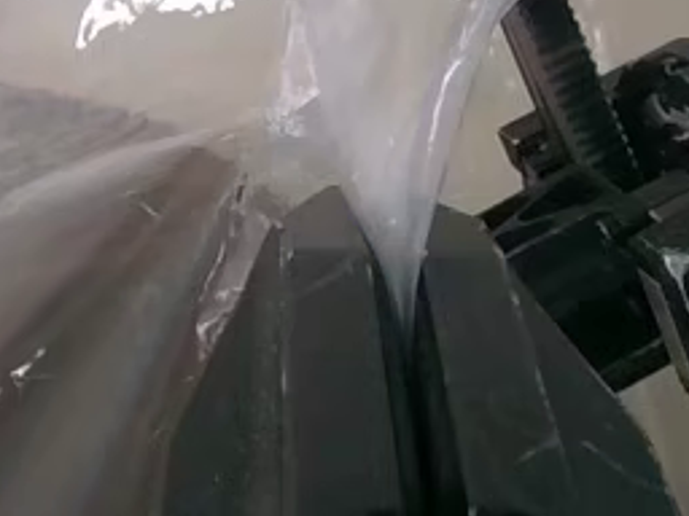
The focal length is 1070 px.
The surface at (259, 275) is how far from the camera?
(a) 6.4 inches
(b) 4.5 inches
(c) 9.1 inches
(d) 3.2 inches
d
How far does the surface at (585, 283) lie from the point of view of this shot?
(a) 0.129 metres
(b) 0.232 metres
a
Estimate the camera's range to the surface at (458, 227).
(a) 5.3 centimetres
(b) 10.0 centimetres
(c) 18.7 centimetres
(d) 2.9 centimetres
b
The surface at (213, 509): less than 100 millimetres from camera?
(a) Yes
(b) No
a
